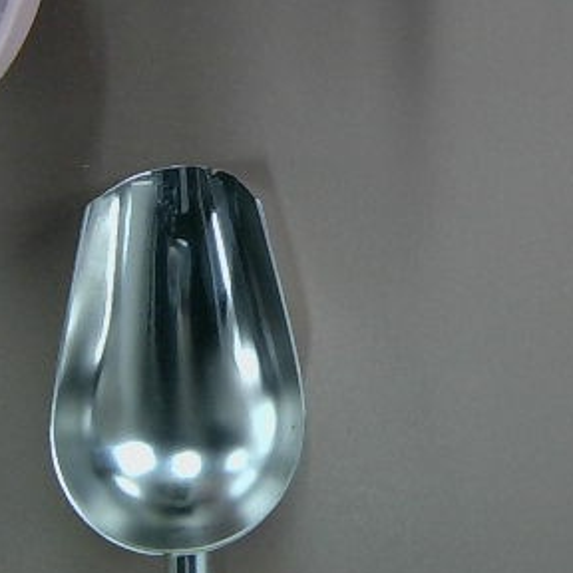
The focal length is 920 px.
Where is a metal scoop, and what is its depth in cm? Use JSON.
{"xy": [178, 398], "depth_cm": 36.0}
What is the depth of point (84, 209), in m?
0.383
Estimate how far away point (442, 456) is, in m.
0.401
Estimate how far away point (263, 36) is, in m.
0.382
